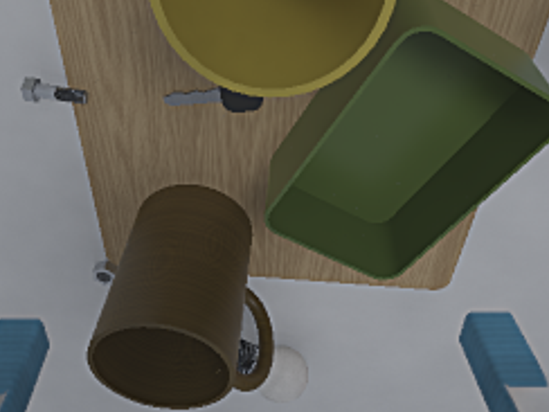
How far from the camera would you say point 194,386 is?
31.0cm

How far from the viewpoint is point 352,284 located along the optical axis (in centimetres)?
38.9

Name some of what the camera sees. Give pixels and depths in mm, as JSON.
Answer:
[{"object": "tray", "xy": [410, 140], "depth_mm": 304}, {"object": "bolt", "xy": [50, 91], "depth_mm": 287}, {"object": "bulb", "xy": [282, 374], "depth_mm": 408}, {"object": "nut", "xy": [104, 273], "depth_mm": 392}, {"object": "key", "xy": [217, 95], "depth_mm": 292}, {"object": "mug", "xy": [185, 293], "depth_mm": 272}]

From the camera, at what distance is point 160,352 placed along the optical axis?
327mm

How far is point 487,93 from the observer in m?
0.284

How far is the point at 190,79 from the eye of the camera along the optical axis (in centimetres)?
28.9

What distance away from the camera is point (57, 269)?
39.6 centimetres

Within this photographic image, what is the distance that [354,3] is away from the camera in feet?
0.606

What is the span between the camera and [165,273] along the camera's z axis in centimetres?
27.9
